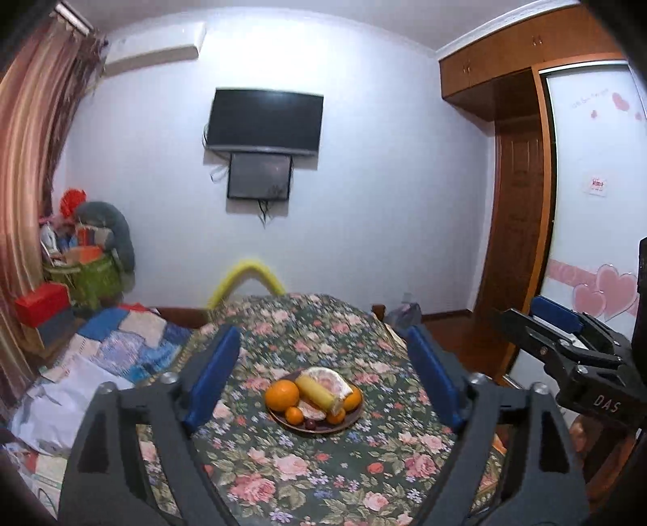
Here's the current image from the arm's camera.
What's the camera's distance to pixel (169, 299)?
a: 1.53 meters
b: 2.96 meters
a: 1.53 meters
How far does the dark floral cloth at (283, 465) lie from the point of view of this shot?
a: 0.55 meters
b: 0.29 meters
b: 0.29 meters
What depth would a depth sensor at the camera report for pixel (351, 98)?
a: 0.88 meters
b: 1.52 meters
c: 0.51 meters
b: 1.52 meters
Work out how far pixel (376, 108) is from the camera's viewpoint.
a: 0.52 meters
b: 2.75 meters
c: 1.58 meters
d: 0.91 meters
c: 1.58 meters
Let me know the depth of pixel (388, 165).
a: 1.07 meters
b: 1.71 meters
b: 1.71 meters
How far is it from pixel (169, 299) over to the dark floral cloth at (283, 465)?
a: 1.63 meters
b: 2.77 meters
a: 1.63 meters
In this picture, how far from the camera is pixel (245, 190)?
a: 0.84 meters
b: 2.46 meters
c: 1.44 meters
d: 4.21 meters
c: 1.44 meters
